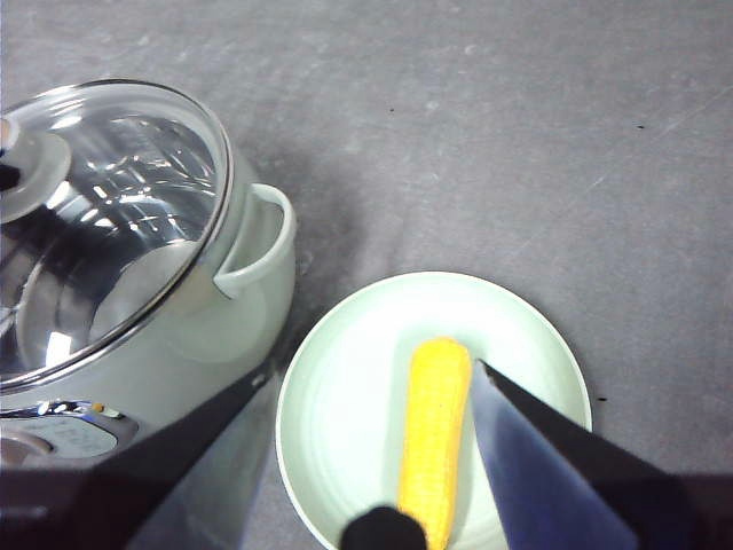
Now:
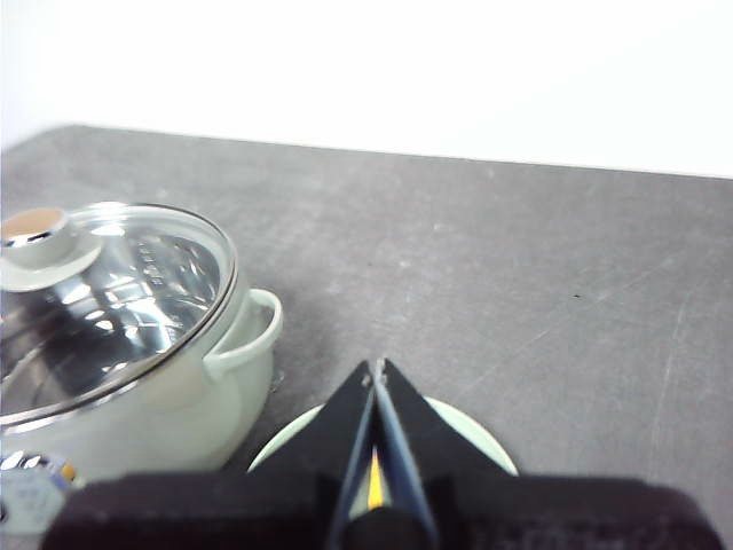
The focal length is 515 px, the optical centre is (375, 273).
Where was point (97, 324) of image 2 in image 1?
[97, 224]
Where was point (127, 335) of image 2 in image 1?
[133, 230]
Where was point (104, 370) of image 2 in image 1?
[118, 272]
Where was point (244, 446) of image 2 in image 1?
[282, 337]
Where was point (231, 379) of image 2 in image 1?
[252, 288]
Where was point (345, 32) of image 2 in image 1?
out of view
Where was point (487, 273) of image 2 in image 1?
[531, 107]
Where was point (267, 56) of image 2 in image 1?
out of view
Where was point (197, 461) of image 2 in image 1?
[234, 368]
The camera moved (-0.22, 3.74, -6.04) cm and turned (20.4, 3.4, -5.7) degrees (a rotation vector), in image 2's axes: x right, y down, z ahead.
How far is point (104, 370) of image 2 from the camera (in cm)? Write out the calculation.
Match in image 1: (118, 272)
Lens distortion: small
Without the rotation = (118, 272) rotated by (-20.4, -3.4, 5.7) degrees = (54, 436)
Shift in y = 436 - 370 = 66 px
Pixels from centre = 436 - 273 = 163 px
Depth = (focal length * move down - pixels from centre * move ahead) / shift = (515 * 3.74 - 163 * (-6.04)) / 66 = (1926.1 - (-984.52)) / 66 = 2910.62 / 66 = 44.1 cm
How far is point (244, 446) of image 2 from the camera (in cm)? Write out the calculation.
Match in image 1: (282, 337)
Lens distortion: small
Without the rotation = (282, 337) rotated by (-20.4, -3.4, 5.7) degrees = (220, 530)
Shift in y = 530 - 446 = 84 px
Pixels from centre = 530 - 273 = 257 px
Depth = (focal length * move down - pixels from centre * move ahead) / shift = (515 * 3.74 - 257 * (-6.04)) / 84 = (1926.1 - (-1552.28)) / 84 = 3478.38 / 84 = 41.4 cm
